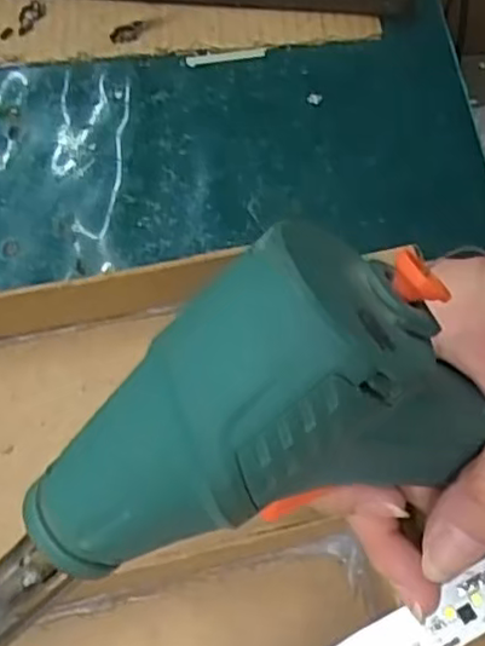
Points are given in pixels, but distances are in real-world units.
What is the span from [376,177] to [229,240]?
74 mm

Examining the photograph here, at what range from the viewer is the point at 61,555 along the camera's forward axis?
169mm

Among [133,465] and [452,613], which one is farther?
[452,613]

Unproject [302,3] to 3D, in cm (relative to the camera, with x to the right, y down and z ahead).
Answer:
(3.0, -15.8, 38.0)

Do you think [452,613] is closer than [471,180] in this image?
Yes

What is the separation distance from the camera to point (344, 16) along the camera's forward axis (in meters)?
0.38

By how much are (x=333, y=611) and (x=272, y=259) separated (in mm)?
166

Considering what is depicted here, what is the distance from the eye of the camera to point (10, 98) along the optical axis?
36.8cm

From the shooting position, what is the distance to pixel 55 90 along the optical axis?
37.2 cm

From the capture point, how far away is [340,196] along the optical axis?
34.2 centimetres

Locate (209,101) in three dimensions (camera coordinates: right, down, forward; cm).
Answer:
(-1.5, -10.6, 36.9)

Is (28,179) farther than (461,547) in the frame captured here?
Yes

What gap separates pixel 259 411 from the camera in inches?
5.68

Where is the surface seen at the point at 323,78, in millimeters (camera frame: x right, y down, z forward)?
(39, -118, 370)

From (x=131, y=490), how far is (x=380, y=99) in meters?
0.27

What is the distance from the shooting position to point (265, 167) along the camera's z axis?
0.35 m

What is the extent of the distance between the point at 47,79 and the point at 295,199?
5.31 inches

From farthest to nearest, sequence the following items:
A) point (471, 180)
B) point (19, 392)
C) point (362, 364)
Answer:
point (471, 180)
point (19, 392)
point (362, 364)

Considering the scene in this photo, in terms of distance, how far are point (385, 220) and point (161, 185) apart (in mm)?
101

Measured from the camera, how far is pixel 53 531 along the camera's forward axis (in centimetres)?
16.9

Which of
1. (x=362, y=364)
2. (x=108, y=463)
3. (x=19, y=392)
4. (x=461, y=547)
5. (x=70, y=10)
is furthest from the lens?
(x=70, y=10)

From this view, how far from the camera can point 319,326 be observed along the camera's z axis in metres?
0.14
